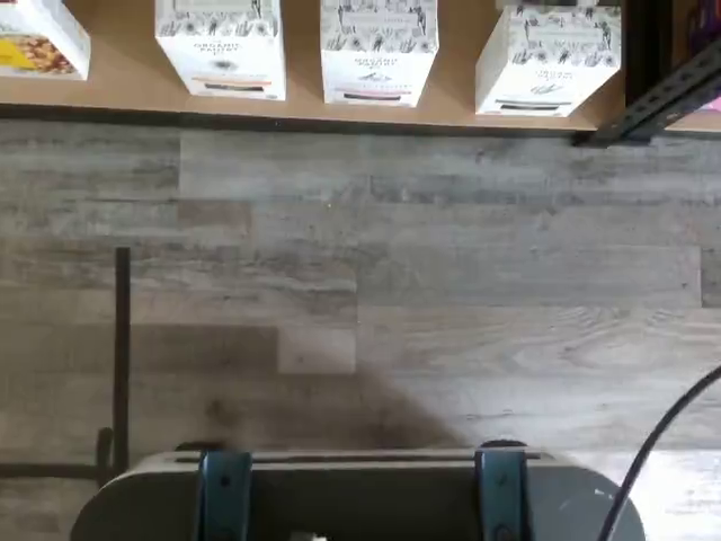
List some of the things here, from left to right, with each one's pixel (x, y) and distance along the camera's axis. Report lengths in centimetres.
1. white cardboard box: [39, 38]; 74.1 cm
2. white cardboard box: [216, 47]; 71.6 cm
3. white cardboard box: [374, 52]; 70.4 cm
4. white cardboard box: [536, 60]; 70.7 cm
5. metal shelf rack: [658, 95]; 76.5 cm

